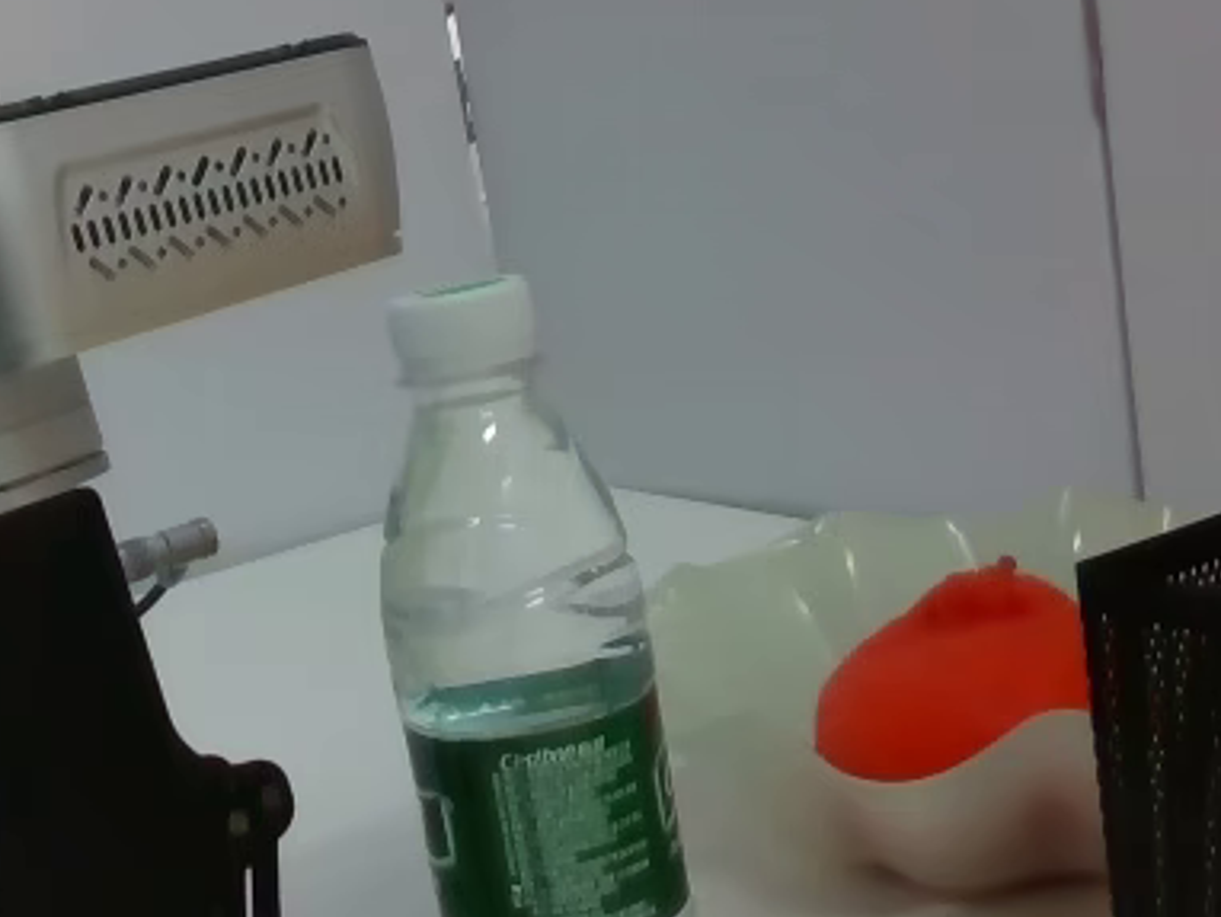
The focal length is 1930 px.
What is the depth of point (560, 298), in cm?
99.1
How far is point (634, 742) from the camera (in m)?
0.428
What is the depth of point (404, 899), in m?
0.549
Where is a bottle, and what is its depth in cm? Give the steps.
Pixel: (509, 589)
Edges: (397, 690), (650, 653)
Size in pixels = sqrt((650 - 397)**2 + (690 - 653)**2) = 256 px
True size ~ 5.7 cm
Distance = focal length * true size / size in pixels = 1930 * 5.7 / 256 = 43.0 cm
